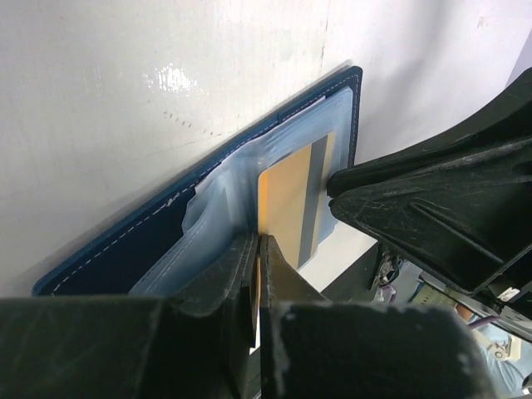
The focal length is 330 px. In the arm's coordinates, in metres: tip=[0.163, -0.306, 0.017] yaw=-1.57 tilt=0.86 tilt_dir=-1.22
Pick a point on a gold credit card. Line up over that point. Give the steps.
Gold credit card: at (293, 184)
Going straight down, the gripper lands at: (243, 225)
Gap right in the picture ≈ 0.024 m
Gap up in the picture ≈ 0.015 m
Picture right, in the arm's axes = (cos(yaw), sin(yaw)) = (cos(-1.57), sin(-1.57)) = (0.001, -1.000)
Picture up, in the arm's axes = (-sin(yaw), cos(yaw)) = (1.000, 0.001)
Move = gap right * picture right + gap up * picture up = 0.024 * (0.001, -1.000) + 0.015 * (1.000, 0.001) = (0.015, -0.024) m
Target = tip + move = (0.163, -0.306) + (0.015, -0.024) = (0.178, -0.330) m
Length of the move = sqrt(0.015^2 + (-0.024)^2) = 0.028 m
Lined up before the move (within 0.02 m)? 0.028 >= 0.02, so no
